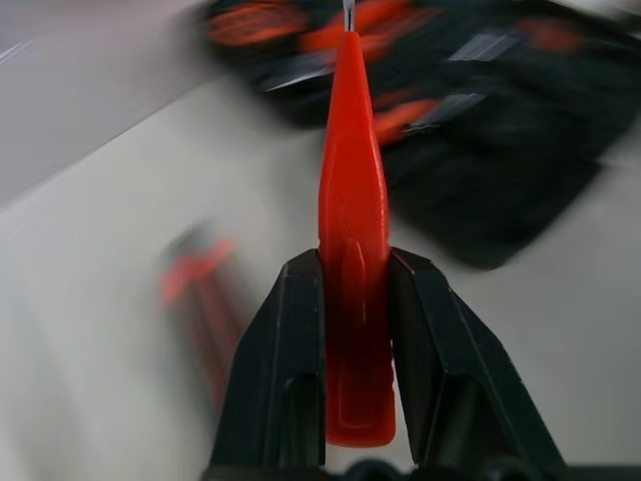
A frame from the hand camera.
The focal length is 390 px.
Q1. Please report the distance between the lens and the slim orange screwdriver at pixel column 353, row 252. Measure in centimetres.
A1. The slim orange screwdriver at pixel column 353, row 252 sits about 8.6cm away.

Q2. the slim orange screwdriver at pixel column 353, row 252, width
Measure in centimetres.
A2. Something like 1.5cm.

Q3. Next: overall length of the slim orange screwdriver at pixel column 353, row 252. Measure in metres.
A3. I make the slim orange screwdriver at pixel column 353, row 252 about 0.109m.

